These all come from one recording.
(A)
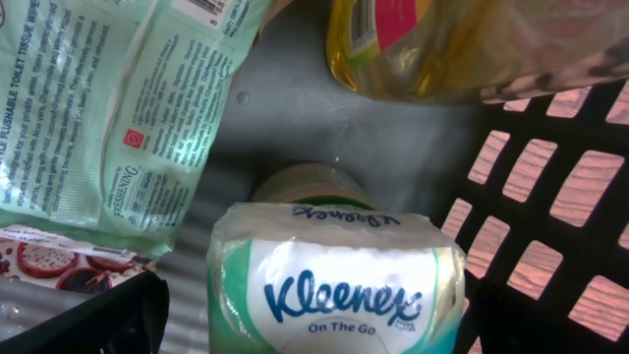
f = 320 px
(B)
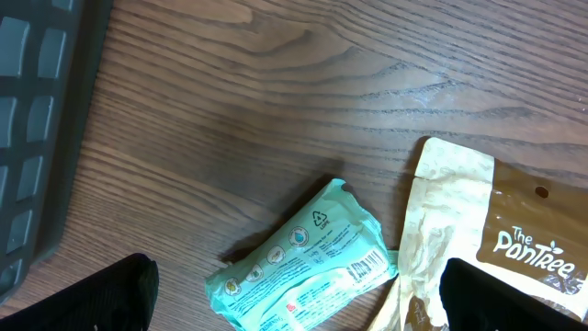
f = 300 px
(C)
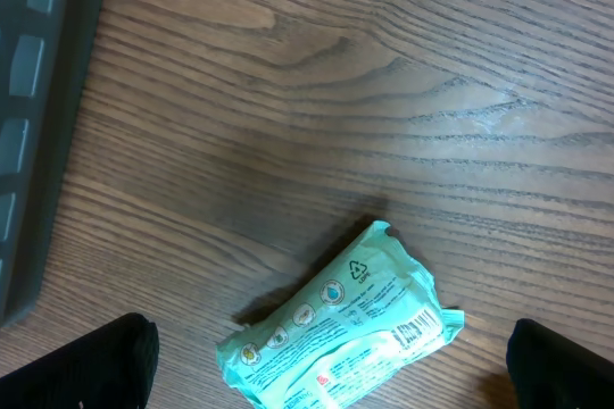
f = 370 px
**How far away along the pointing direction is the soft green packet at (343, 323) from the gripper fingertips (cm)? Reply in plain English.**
The forward distance from the fingertips along the tool axis to the soft green packet at (343, 323) is 7.6 centimeters.

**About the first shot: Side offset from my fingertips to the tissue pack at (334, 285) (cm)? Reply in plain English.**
Measured left/right from the fingertips, the tissue pack at (334, 285) sits 0.5 centimeters to the right.

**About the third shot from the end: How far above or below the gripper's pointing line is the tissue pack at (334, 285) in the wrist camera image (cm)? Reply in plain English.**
From the hand camera's perspective, the tissue pack at (334, 285) is offset from the gripper centerline by 2.7 centimeters up.

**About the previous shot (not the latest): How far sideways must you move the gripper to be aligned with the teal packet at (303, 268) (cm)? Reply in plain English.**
The sideways correction needed to align the end effector with the teal packet at (303, 268) is 0.6 centimeters to the right.

